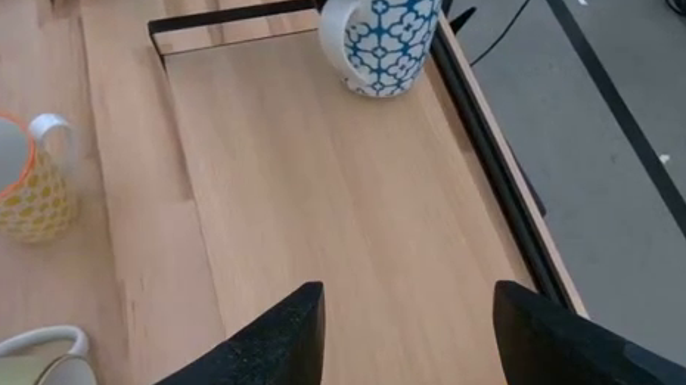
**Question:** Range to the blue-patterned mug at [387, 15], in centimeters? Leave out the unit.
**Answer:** 29.5

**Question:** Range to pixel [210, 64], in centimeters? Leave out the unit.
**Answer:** 38.3

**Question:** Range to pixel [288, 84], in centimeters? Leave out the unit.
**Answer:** 38.0

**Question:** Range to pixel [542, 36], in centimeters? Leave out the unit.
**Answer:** 172.7

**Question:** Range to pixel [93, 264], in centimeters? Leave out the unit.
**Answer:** 45.8

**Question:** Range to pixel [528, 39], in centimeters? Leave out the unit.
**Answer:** 171.5

